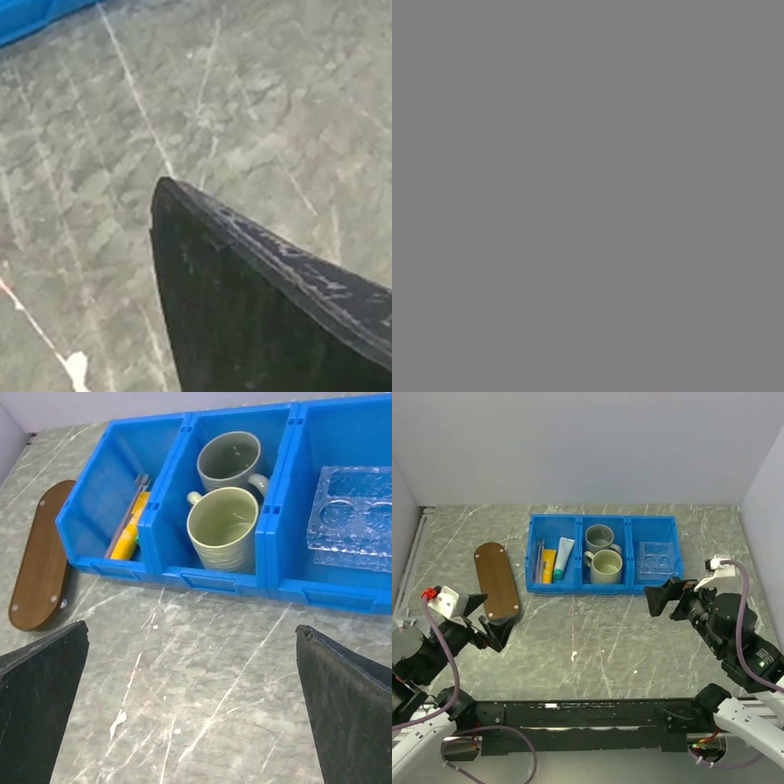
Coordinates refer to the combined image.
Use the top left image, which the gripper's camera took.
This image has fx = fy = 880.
Input: Is the spot at pixel (322, 218) nearer to the point the photo was taken from than the spot at pixel (191, 295)?
[1] No
[2] Yes
Output: [1] No
Input: Can you tell me which is farther away, the spot at pixel (226, 3) or the spot at pixel (133, 163)?
[1] the spot at pixel (133, 163)
[2] the spot at pixel (226, 3)
Output: [2] the spot at pixel (226, 3)
Input: How far from the camera would you say the spot at pixel (102, 324) is?
[1] 13.2cm
[2] 31.2cm
[3] 20.3cm
[4] 48.1cm
Output: [4] 48.1cm
Input: How far away does the spot at pixel (88, 175) sit from the point where this was shot?
[1] 97.6cm
[2] 52.8cm
Output: [2] 52.8cm
Input: Please verify whether the lens is less than 30cm from the spot at pixel (69, 5).
[1] Yes
[2] No
Output: [2] No
Input: Not the pixel distance, the real one: how far is the spot at pixel (69, 5) from the spot at pixel (226, 3)?
[1] 9.9cm
[2] 13.8cm
Output: [2] 13.8cm
Input: Please give distance of the spot at pixel (88, 175) from the spot at pixel (322, 218).
[1] 4.3cm
[2] 7.9cm
[3] 2.4cm
[4] 14.3cm
Output: [4] 14.3cm
